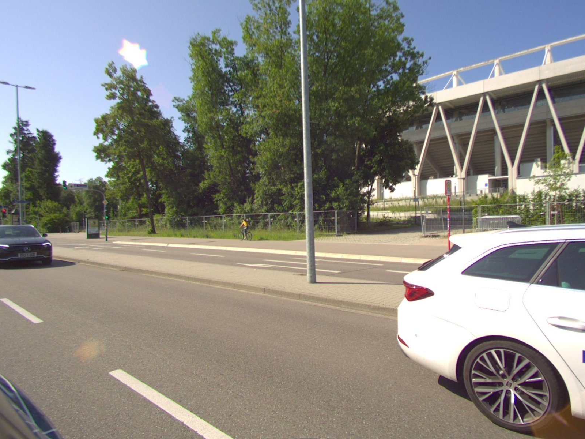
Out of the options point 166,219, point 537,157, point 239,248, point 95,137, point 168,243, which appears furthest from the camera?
point 537,157

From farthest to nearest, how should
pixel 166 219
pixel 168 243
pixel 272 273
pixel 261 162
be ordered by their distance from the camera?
pixel 166 219
pixel 261 162
pixel 168 243
pixel 272 273

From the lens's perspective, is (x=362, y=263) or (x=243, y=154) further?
(x=243, y=154)

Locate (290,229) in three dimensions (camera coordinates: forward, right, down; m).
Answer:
(34.69, -0.16, 0.95)

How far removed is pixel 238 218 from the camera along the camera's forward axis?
1501 inches

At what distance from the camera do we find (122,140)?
43.3m

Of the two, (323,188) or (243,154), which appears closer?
(323,188)

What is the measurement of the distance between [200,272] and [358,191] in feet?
86.5

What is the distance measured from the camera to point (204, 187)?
38457mm

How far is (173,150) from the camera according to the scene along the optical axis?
4721 centimetres

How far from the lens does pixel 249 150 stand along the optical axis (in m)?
40.0

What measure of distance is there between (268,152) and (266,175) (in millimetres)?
4078

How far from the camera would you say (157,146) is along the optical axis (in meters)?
44.5

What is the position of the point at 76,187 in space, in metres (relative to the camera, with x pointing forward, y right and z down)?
(37.63, -21.57, -3.15)

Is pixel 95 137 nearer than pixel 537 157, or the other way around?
pixel 95 137

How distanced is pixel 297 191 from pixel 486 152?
56.8 meters

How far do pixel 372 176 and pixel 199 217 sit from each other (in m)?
20.6

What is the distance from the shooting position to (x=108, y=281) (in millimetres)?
10227

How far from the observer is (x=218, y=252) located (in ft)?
72.5

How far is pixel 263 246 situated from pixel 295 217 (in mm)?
9613

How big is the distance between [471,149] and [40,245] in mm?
63614

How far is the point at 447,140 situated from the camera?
210 feet

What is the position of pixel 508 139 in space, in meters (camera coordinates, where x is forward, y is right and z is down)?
(67.67, 41.24, -14.75)
